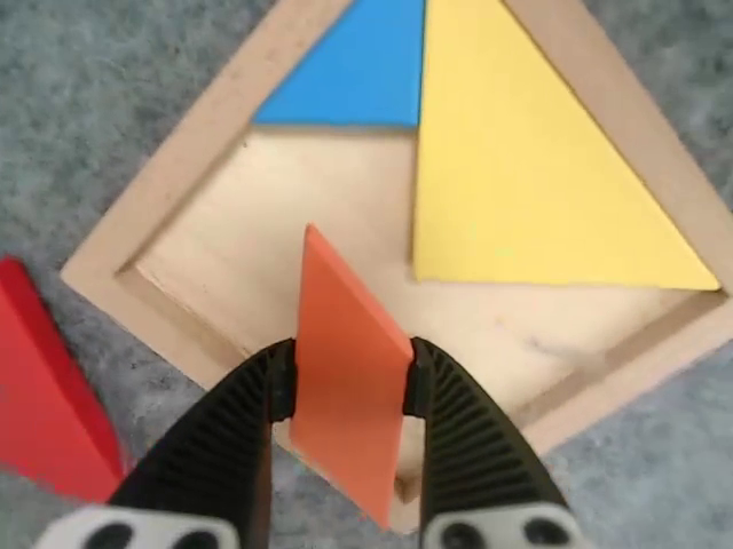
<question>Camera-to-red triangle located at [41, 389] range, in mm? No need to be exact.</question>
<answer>139 mm</answer>
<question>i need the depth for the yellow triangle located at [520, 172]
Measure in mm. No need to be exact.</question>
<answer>112 mm</answer>
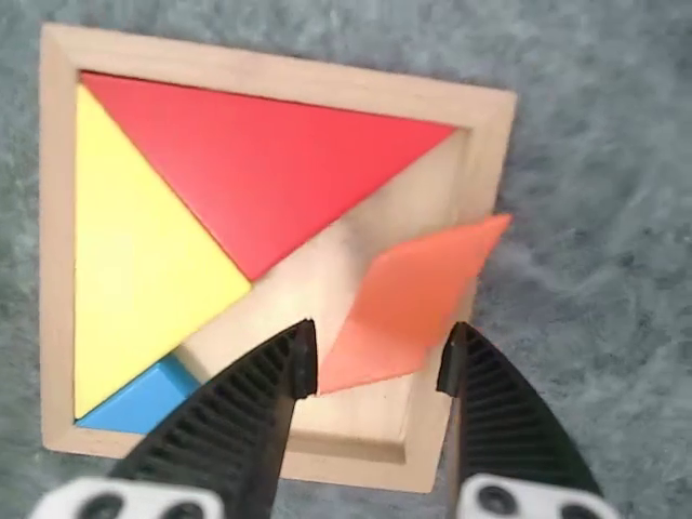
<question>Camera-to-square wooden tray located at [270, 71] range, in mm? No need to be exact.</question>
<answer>123 mm</answer>
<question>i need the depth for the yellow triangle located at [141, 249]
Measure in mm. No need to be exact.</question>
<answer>134 mm</answer>
